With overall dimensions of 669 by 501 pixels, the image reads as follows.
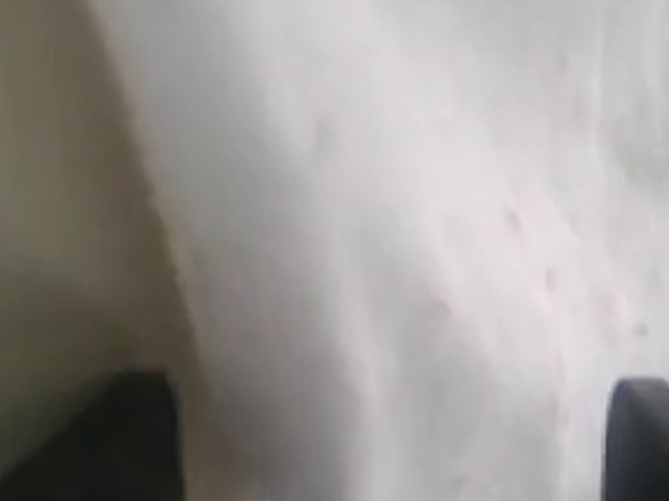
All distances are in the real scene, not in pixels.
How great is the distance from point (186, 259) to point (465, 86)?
0.131 feet

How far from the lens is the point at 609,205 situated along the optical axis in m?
0.16

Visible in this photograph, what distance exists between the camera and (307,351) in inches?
4.55

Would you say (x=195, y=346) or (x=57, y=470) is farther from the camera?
(x=195, y=346)

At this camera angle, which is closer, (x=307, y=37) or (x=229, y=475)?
(x=307, y=37)

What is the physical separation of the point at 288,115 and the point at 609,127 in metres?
0.07

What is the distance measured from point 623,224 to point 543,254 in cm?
2.0

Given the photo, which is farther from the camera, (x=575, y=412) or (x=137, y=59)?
(x=575, y=412)

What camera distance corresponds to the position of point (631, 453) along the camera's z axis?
0.11m

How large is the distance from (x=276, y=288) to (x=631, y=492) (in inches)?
1.51

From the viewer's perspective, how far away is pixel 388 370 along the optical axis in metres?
0.12

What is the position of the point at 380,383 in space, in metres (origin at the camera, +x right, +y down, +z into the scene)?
(0.005, 0.014, 0.123)

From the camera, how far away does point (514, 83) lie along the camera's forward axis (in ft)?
0.46

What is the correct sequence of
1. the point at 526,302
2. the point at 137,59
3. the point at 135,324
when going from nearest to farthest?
the point at 137,59
the point at 135,324
the point at 526,302

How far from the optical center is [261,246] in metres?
0.11

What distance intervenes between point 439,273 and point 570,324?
35 millimetres

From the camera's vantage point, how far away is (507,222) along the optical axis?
0.470ft

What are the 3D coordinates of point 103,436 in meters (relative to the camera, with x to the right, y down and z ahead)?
(-0.020, 0.016, 0.107)

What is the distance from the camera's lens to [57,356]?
11.5cm

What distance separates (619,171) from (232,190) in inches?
2.91

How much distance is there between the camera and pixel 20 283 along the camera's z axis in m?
0.11

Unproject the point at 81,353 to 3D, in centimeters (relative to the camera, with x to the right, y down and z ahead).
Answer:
(-2.4, 1.0, 11.7)

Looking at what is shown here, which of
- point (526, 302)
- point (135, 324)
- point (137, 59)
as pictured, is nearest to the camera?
point (137, 59)
